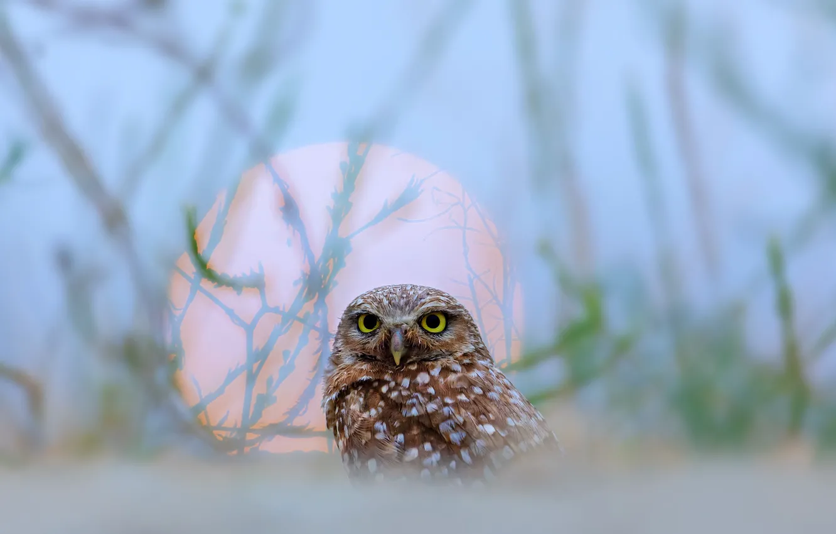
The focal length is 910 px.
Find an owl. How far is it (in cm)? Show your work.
Location: (422, 393)
Edge pixels: (339, 326), (511, 462)
Apparent span = √((511 − 339)² + (462 − 326)²) = 219 px
Actual span ≈ 13.0 cm
Distance from the camera = focal length × actual span ÷ apparent span = 910 × 13.0 ÷ 219 = 54.0 cm
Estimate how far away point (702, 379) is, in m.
0.41
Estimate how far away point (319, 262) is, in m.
0.64
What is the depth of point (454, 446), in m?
0.49
